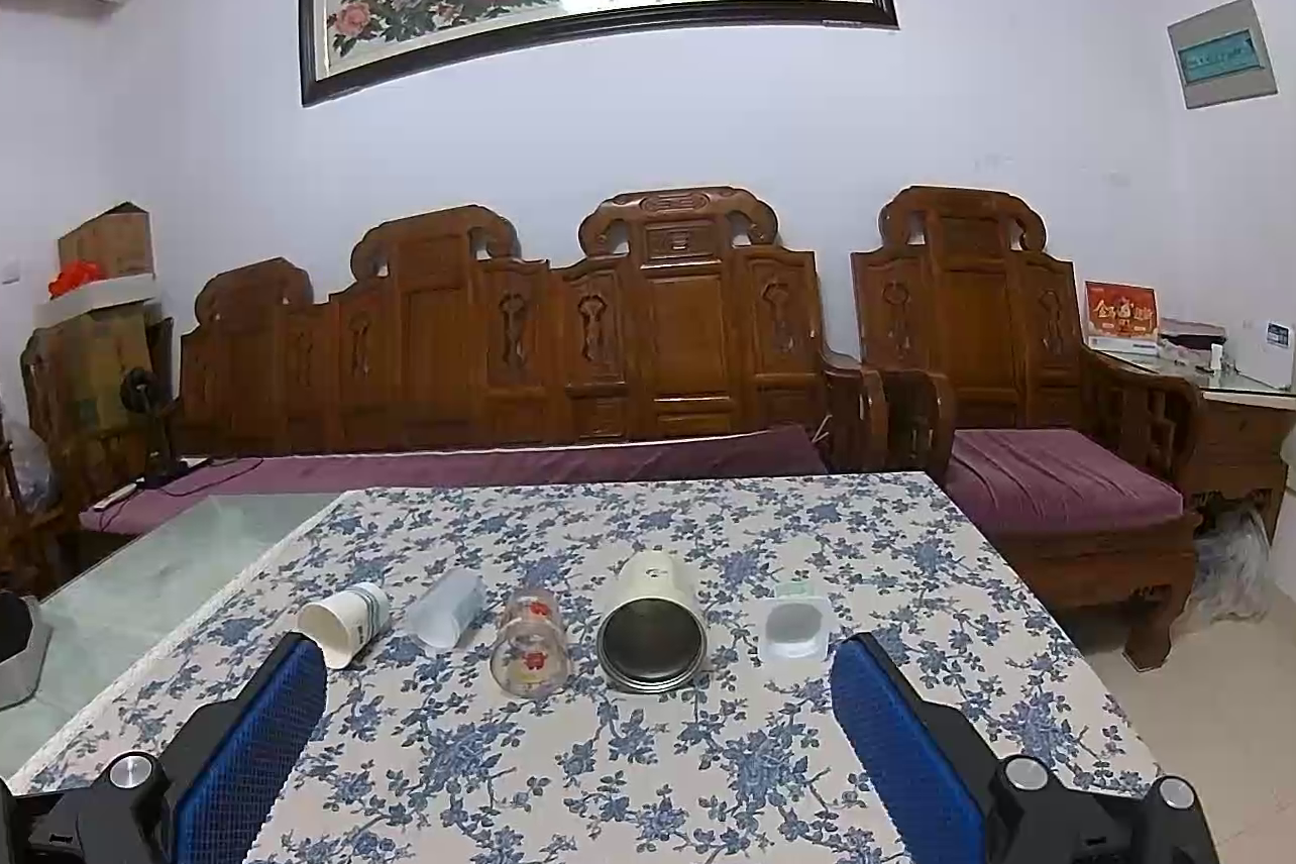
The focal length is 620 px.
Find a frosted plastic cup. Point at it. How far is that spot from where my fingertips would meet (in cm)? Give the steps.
Where the fingertips would meet: pixel (583, 638), depth ≈ 12.9 cm
Frosted plastic cup: pixel (455, 600), depth ≈ 59.7 cm
Ahead = object depth - fingertip depth = 59.7 - 12.9 = 46.8 cm
Right of the fingertips ≈ -12.2 cm
Down from the fingertips ≈ 9.4 cm
Total distance = √(ahead² + right² + down²) = √(46.8² + (-12.2)² + 9.4²) = 49.3 cm
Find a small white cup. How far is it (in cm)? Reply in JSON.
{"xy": [348, 618], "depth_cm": 56.1}
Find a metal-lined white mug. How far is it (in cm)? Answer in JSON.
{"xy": [651, 623], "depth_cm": 51.2}
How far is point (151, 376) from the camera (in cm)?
174.9
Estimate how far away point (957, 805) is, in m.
0.063
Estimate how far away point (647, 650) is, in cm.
51.2
